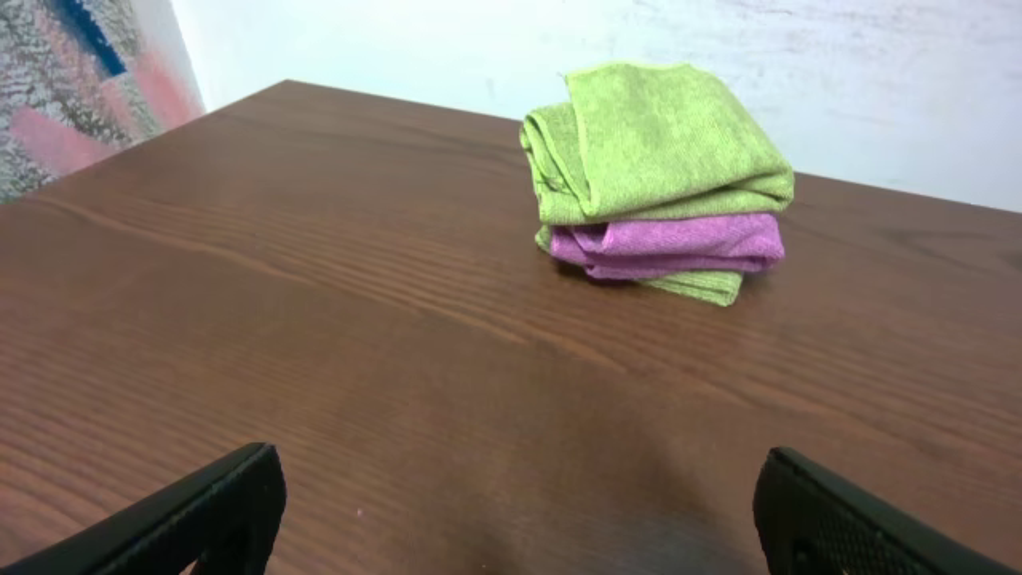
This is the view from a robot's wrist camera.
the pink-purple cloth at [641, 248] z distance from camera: 32.3 cm
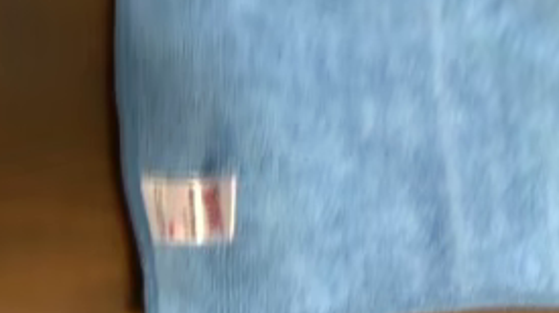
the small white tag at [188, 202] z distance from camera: 21.8 cm
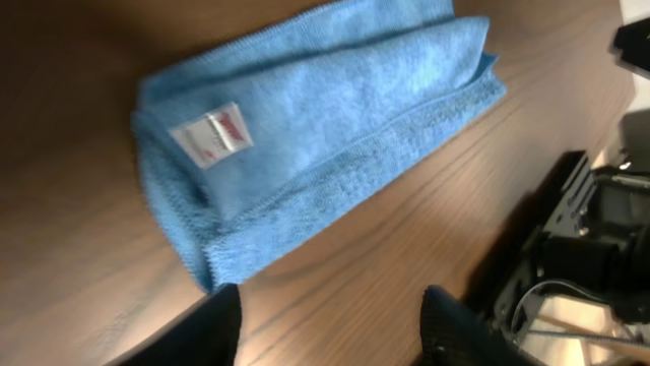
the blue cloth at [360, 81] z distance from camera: 21.6 cm
